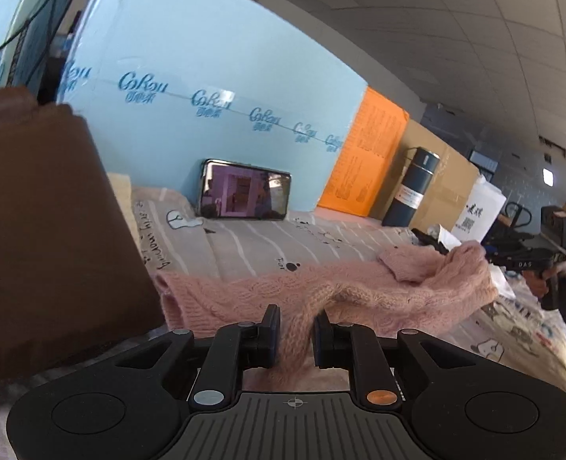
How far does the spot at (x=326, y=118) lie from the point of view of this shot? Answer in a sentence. Seen from the camera, the spot at (x=326, y=118) lies at a depth of 467 millimeters.
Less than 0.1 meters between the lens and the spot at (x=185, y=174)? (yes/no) No
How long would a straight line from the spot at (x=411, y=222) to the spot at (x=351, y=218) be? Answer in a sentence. As the crow flies, the spot at (x=411, y=222) to the spot at (x=351, y=218) is 285 millimeters.
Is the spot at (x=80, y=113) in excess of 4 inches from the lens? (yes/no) Yes
